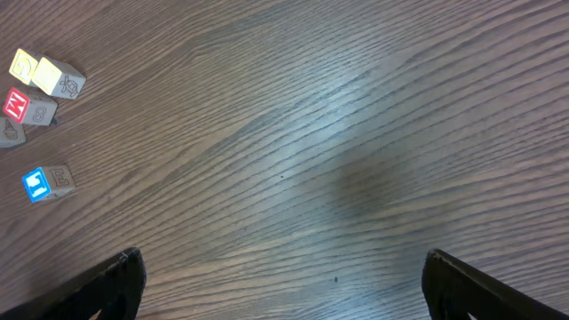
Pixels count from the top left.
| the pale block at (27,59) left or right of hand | left |
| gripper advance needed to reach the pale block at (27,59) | 24.6 cm |
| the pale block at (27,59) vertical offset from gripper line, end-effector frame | 4.2 cm up |
